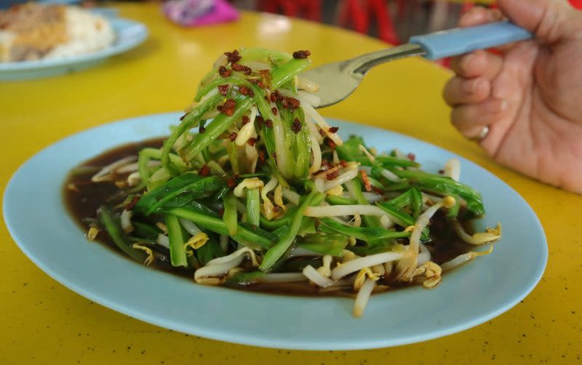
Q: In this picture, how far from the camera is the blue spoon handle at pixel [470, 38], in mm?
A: about 433 millimeters
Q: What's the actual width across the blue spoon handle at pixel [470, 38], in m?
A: about 0.013 meters
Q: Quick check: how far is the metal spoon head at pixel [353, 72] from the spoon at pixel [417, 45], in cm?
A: about 4.2 centimeters
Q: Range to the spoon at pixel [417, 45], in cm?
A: about 42.4 centimeters
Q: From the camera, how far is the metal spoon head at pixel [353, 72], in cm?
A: about 41.1 centimeters
